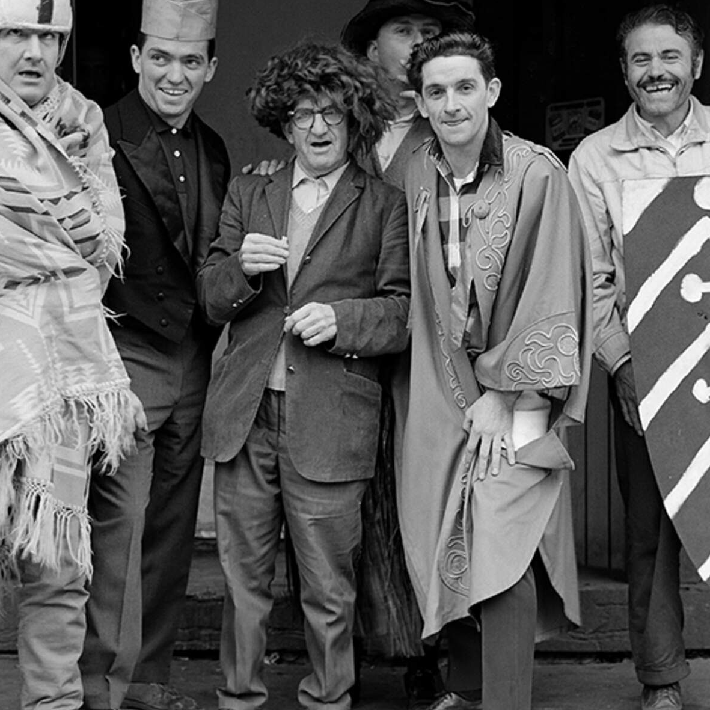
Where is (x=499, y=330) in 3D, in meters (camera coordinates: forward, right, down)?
(4.35, 0.37, -0.06)

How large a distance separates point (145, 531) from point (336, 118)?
1.27m

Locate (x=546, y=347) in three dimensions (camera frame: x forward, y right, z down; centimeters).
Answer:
(423, 48, -2)

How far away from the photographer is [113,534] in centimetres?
440

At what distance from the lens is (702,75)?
5640 mm

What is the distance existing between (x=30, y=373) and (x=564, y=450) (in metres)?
1.34

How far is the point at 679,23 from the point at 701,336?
0.87 metres

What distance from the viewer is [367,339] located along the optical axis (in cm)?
438

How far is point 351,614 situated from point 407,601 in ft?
0.75

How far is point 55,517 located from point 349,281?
0.98m

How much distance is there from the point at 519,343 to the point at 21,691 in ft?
5.71

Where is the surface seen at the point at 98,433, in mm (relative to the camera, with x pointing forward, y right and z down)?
(4190, -628, 192)

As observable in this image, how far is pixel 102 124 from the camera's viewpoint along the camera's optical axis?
4373 millimetres

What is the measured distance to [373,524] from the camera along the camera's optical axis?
464cm

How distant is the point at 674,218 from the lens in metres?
4.56

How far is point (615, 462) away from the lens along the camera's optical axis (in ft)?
18.6

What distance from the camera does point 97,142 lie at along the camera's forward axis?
4.34 m

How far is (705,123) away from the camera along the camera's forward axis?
474 centimetres
